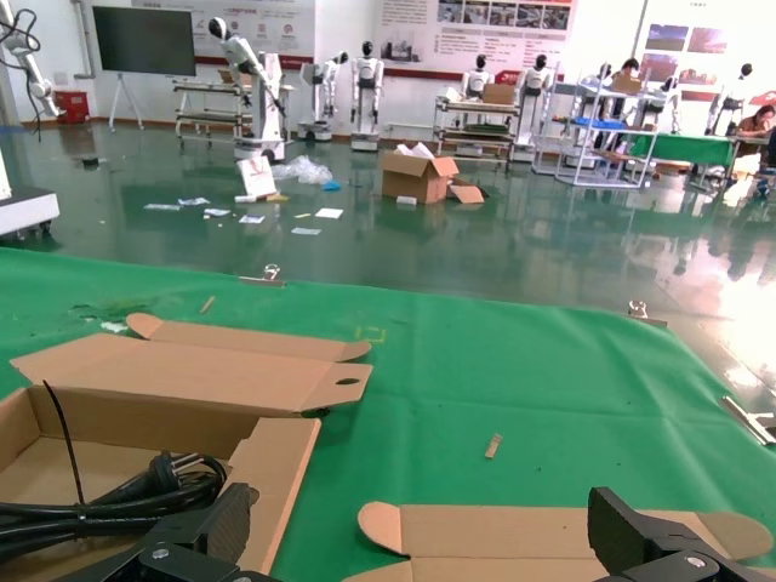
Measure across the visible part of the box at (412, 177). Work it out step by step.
Real size ≈ 56.4 cm
Edge pixels: (384, 175), (446, 181)
Size in the image = √((446 - 384)² + (181 - 175)²) = 62 px
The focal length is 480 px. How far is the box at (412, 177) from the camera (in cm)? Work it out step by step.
Distance from the camera = focal length × real size / size in the image = 480 × 56.4 / 62 = 436.6 cm
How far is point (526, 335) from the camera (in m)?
0.66
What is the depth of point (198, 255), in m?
2.91
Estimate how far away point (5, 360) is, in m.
0.51
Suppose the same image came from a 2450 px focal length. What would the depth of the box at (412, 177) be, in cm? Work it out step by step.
Distance from the camera = focal length × real size / size in the image = 2450 × 56.4 / 62 = 2228.7 cm
